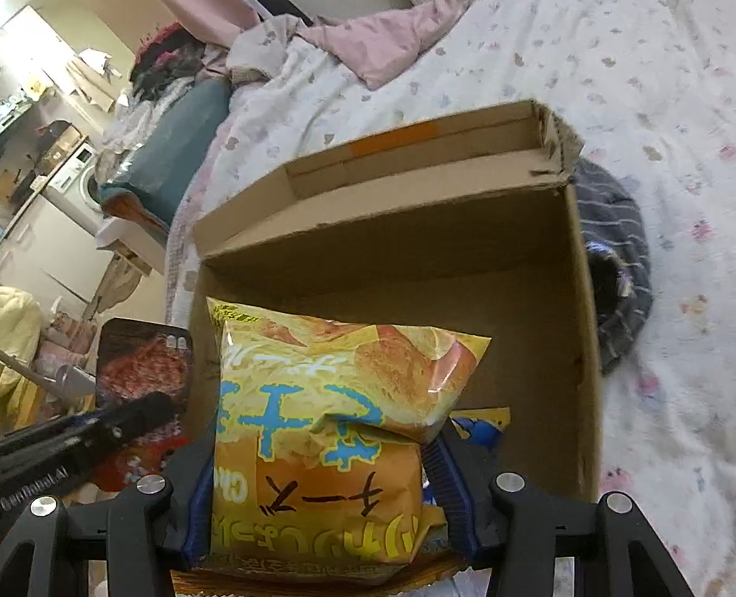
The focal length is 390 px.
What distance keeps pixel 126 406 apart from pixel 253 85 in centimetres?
74.9

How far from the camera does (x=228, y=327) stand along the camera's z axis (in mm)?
100

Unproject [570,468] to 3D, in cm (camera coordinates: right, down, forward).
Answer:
(13.5, 10.8, 21.0)

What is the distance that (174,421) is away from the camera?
18.7 cm

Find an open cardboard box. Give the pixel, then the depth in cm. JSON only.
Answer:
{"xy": [565, 295], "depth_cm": 25.9}

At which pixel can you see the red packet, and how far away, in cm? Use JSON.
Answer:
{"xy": [144, 357], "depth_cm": 18.1}

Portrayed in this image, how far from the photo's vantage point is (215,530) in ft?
0.238

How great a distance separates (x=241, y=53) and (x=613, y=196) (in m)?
0.809

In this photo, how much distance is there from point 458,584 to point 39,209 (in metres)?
2.870

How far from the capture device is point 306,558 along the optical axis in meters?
0.074

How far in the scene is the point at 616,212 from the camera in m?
0.256

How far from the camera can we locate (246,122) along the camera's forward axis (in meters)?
0.569

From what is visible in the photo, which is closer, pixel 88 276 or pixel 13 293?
pixel 13 293

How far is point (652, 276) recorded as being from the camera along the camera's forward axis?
0.814 feet

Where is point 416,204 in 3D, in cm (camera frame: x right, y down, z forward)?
(2.9, -5.5, 22.2)

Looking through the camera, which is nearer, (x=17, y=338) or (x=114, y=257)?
(x=17, y=338)

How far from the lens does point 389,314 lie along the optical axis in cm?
32.3

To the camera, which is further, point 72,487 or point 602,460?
point 602,460

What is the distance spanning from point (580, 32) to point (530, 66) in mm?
145

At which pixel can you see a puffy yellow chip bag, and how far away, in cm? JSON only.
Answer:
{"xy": [334, 407], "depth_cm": 8.4}
